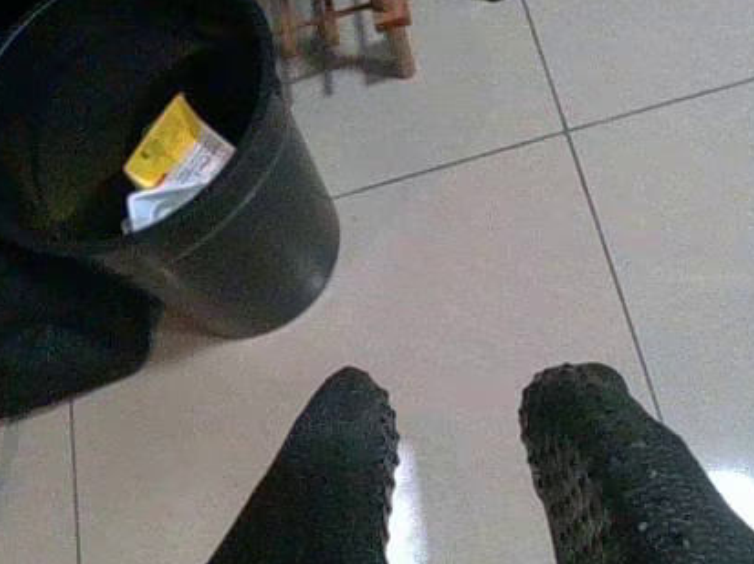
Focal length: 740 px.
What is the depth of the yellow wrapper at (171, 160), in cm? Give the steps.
True span ≈ 10.3 cm
Edge pixels: (127, 205), (207, 125)
Apparent span = √((207 - 127)² + (205 - 125)²) = 113 px
Depth = focal length · true span / apparent span = 740 · 10.3 / 113 = 67.5 cm
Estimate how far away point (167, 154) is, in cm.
67.9
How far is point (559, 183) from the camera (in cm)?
73.5
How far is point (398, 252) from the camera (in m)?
0.746
